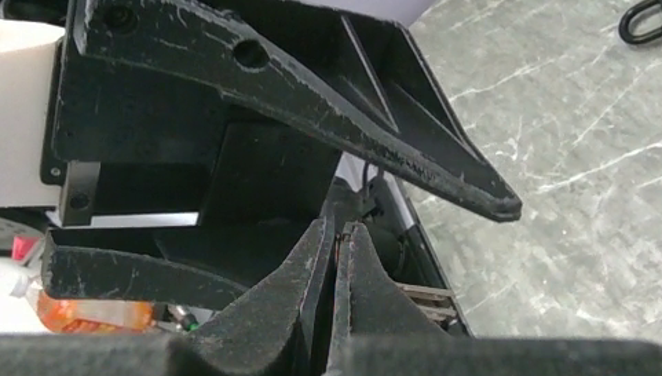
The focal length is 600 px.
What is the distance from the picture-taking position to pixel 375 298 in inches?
3.65

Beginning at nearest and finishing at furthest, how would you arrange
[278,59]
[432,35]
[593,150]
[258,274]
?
[278,59], [258,274], [593,150], [432,35]

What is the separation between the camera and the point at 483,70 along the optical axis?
621 millimetres

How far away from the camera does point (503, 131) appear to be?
1.887 feet

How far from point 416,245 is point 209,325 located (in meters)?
0.529

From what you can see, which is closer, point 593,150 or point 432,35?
point 593,150

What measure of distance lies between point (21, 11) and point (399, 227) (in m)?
0.464

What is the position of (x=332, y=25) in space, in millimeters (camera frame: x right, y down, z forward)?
(1, -51, 184)

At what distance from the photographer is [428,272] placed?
1.899 feet

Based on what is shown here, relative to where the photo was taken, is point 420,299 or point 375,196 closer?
point 420,299

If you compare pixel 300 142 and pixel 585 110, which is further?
pixel 585 110

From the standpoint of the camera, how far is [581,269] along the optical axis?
472mm

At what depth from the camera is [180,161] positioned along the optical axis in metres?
0.192

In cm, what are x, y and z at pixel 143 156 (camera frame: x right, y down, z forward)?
(-5.7, -1.0, 18.4)

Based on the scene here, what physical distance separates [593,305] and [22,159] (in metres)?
0.415

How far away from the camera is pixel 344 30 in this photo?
184 mm

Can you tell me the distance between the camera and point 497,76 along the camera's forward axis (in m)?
0.605

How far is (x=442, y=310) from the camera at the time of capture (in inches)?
21.69

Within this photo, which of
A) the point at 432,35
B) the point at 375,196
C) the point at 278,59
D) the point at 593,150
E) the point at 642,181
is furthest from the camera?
the point at 432,35

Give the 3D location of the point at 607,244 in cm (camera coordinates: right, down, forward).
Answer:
(21.9, 4.5, 46.3)

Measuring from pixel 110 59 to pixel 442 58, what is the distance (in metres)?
0.565

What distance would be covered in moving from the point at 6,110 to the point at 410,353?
168 mm

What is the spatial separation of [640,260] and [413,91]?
33.7 cm
